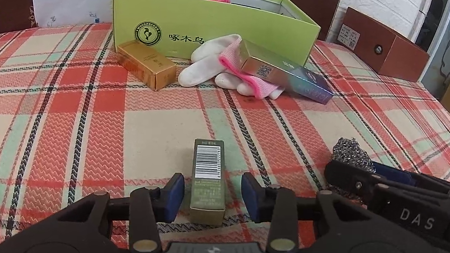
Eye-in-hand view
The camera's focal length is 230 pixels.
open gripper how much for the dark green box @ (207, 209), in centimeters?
about 2.2 cm
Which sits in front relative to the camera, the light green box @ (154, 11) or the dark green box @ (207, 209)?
the dark green box
